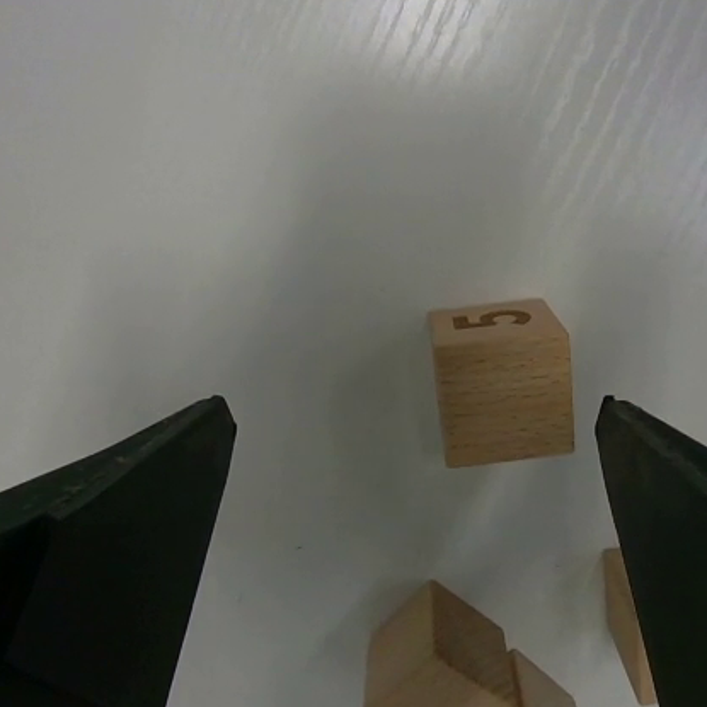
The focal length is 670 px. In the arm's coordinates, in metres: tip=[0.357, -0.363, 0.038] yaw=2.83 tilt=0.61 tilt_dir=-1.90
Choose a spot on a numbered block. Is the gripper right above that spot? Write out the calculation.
Numbered block: pixel (500, 353)
Going straight down, the gripper lands at: (413, 378)
Gap right in the picture ≈ 0.019 m
Gap up in the picture ≈ 0.015 m
Picture right, in the arm's axes = (cos(yaw), sin(yaw)) = (cos(2.83), sin(2.83)) = (-0.952, 0.307)
Picture up, in the arm's axes = (-sin(yaw), cos(yaw)) = (-0.307, -0.952)
Move = gap right × picture right + gap up × picture up = 0.019 × (-0.952, 0.307) + 0.015 × (-0.307, -0.952) = (-0.023, -0.008) m
Goal = tip + move = (0.357, -0.363) + (-0.023, -0.008) = (0.334, -0.371) m
Length of the move = √((-0.023)² + (-0.008)²) = 0.024 m
Lined up (within 0.02 m)? 0.024 ≥ 0.02, so no
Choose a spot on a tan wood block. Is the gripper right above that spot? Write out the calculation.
Tan wood block: pixel (440, 677)
Going straight down, the gripper lands at: (413, 378)
Gap right in the picture ≈ 0.006 m
Gap up in the picture ≈ -0.073 m
Picture right, in the arm's axes = (cos(yaw), sin(yaw)) = (cos(2.83), sin(2.83)) = (-0.952, 0.307)
Picture up, in the arm's axes = (-sin(yaw), cos(yaw)) = (-0.307, -0.952)
Move = gap right × picture right + gap up × picture up = 0.006 × (-0.952, 0.307) + (-0.073) × (-0.307, -0.952) = (0.017, 0.071) m
Goal = tip + move = (0.357, -0.363) + (0.017, 0.071) = (0.374, -0.292) m
Length of the move = √(0.017² + 0.071²) = 0.073 m
Lined up (within 0.02 m)? 0.073 ≥ 0.02, so no
